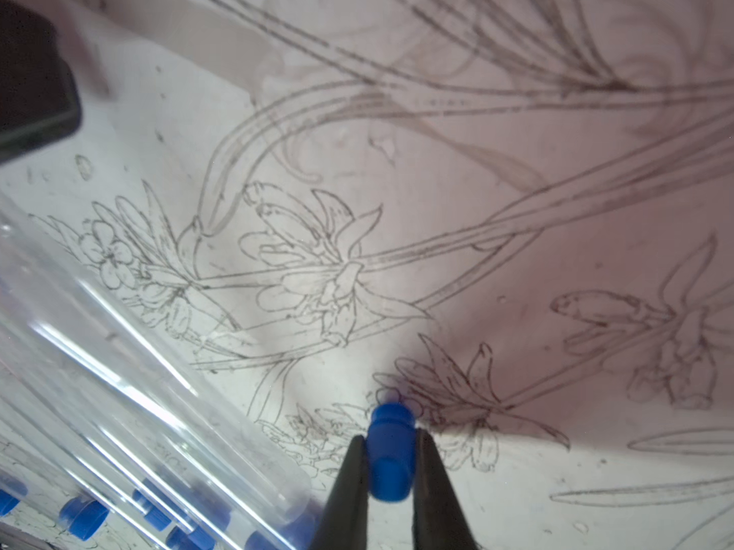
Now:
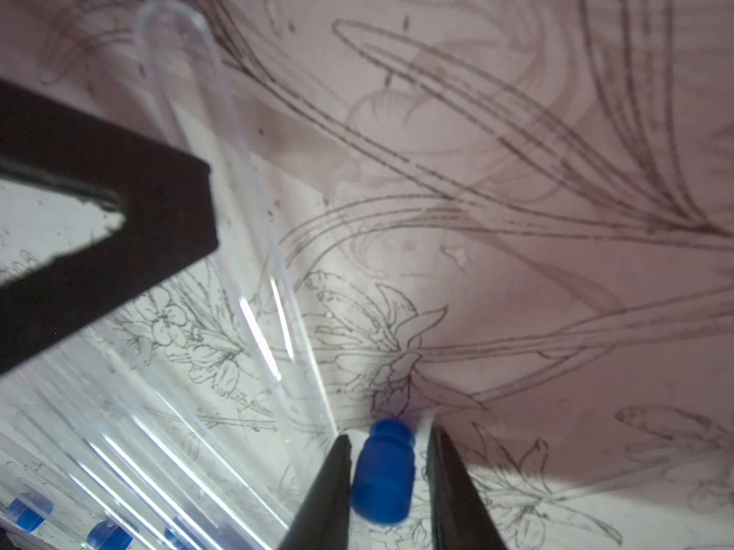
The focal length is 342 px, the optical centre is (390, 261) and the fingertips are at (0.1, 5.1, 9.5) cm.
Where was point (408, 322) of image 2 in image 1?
[347, 229]
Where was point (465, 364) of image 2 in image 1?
[405, 269]
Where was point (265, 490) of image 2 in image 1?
[232, 438]
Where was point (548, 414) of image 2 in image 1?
[488, 314]
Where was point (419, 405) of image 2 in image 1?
[366, 321]
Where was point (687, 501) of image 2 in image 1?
[625, 392]
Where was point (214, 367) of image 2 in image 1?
[166, 306]
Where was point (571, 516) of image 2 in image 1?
[520, 425]
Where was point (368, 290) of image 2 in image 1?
[304, 198]
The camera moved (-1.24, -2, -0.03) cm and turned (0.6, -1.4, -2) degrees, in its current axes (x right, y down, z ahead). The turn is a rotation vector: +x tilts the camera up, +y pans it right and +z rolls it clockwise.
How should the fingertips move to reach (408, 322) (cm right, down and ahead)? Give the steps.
Match in image 1: (347, 229)
Lens distortion: small
Without the rotation = (347, 229) rotated by (-0.6, 1.4, 2) degrees = (357, 231)
Parallax in y = 231 - 322 = -91 px
Pixels from centre = 231 - 261 = -30 px
Depth = (focal length * move down - pixels from centre * move ahead) / parallax = (342 * (-2) - (-30) * (-0.03)) / (-91) = (-684 - 0.9) / (-91) = -684.9 / (-91) = 7.5 cm
Right of the camera = (x - centre x) * depth / focal length = (408 - 390) * 7.5 / 342 = 0.4 cm
Down from the camera = (y - centre y) * depth / focal length = (322 - 261) * 7.5 / 342 = 1.3 cm
From the fingertips = (right, down, depth) - fingertips = (0.4, 1.3, 7.5) - (0.1, 5.1, 9.5) = (0.3, -3.8, -2.0) cm
Between the fingers? no
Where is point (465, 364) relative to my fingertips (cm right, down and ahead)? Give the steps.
Match in image 1: (405, 269)
Lens distortion: small
Without the rotation = (405, 269) rotated by (-0.6, 1.4, 2) degrees = (413, 273)
Parallax in y = 273 - 364 = -91 px
Pixels from centre = 273 - 261 = 12 px
Depth = (focal length * move down - pixels from centre * move ahead) / parallax = (342 * (-2) - 12 * (-0.03)) / (-91) = (-684 - (-0.36)) / (-91) = -683.64 / (-91) = 7.5 cm
Right of the camera ≈ 1.7 cm
Down from the camera ≈ 2.1 cm
From the fingertips = (right, down, depth) - fingertips = (1.7, 2.1, 7.5) - (0.1, 5.1, 9.5) = (1.6, -3.0, -2.0) cm
Between the fingers? no
